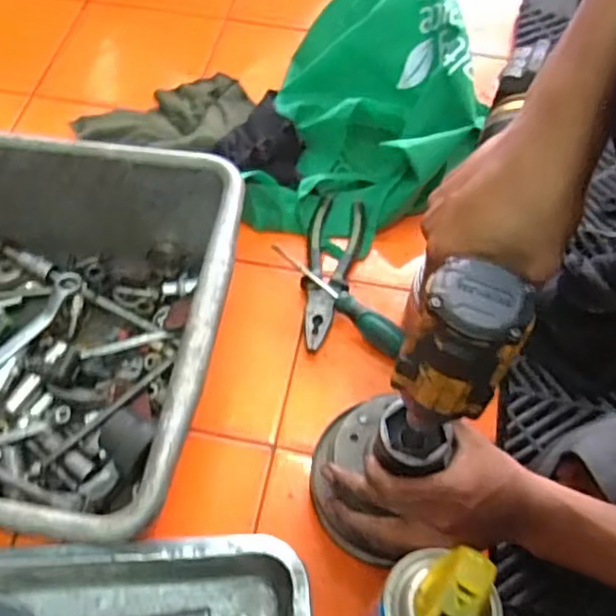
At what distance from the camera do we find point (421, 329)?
0.355 m

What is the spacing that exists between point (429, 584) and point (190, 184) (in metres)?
0.404

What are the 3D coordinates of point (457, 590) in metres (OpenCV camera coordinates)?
(0.071, 0.133, 0.296)

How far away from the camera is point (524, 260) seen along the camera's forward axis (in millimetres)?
367

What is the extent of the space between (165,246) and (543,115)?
0.400 metres

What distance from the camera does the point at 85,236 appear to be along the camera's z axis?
66.8 centimetres

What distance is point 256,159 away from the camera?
0.745m

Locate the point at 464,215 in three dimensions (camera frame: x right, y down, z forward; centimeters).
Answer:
(8.7, -5.1, 37.5)

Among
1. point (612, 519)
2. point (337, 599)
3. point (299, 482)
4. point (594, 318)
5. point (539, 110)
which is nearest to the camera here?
point (539, 110)

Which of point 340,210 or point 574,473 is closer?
point 574,473

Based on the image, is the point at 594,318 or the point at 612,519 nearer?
the point at 612,519

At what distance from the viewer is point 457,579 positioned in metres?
0.301

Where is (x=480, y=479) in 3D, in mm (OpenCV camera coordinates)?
(125, 125, 466)

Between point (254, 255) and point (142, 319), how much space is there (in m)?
0.148

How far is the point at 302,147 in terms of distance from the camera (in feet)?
2.572

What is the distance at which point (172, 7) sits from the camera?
0.958m

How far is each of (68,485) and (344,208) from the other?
40.3cm

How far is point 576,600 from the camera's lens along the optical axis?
52.0 centimetres

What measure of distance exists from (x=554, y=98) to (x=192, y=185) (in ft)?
1.090

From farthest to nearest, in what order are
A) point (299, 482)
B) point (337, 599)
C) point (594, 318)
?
point (594, 318)
point (299, 482)
point (337, 599)

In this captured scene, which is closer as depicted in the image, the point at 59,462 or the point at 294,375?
the point at 59,462

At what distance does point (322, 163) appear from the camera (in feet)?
2.573
